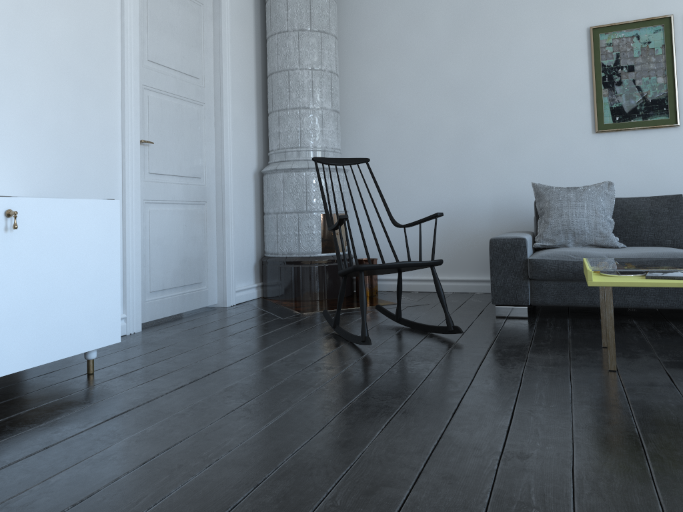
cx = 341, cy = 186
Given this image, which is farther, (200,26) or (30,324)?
(200,26)

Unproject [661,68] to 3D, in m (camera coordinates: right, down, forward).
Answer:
(2.34, -0.86, 4.30)

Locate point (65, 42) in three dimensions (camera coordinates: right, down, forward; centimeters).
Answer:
(-142, -74, 303)

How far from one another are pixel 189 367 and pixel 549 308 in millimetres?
2400

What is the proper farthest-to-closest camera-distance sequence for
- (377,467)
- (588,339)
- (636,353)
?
(588,339), (636,353), (377,467)

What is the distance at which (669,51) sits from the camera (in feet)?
14.0

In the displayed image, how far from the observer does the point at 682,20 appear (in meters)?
4.27

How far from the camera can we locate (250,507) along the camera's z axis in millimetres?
1279

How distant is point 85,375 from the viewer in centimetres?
245

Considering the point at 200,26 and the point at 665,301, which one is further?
the point at 200,26

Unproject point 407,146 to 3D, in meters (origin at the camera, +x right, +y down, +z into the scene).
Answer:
(0.56, -0.34, 4.96)

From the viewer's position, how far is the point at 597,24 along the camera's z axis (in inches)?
176

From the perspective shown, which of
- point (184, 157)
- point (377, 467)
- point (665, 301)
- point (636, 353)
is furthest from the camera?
point (184, 157)

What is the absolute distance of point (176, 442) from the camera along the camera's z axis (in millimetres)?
1671

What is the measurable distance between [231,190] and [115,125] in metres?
1.22

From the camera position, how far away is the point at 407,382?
2.21 m

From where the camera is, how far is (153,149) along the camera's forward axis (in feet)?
12.2

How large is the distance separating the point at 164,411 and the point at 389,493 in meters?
0.95

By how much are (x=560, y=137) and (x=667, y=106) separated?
0.76m

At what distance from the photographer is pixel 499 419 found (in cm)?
178

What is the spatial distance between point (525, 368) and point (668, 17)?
3.20m

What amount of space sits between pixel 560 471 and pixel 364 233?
368 cm

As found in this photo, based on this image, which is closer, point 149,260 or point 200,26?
point 149,260
